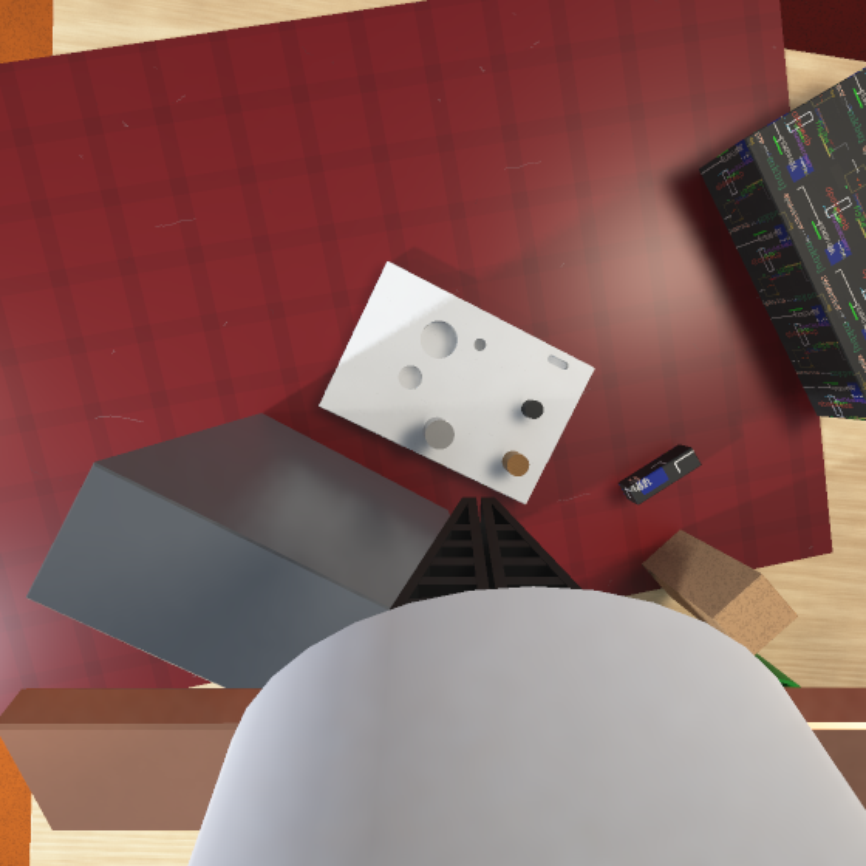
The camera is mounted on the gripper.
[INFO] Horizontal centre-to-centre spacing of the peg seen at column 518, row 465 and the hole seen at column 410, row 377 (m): 0.097 m
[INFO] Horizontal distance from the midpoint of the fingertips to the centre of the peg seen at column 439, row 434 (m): 0.014 m
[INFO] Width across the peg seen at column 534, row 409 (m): 0.013 m
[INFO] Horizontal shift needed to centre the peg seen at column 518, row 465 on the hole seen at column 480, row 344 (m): 0.088 m
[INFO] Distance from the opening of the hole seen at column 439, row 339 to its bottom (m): 0.010 m
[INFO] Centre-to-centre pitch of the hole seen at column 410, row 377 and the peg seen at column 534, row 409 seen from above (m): 0.090 m
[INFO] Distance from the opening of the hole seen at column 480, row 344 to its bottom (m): 0.007 m
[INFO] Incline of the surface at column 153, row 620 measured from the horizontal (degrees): 0 deg
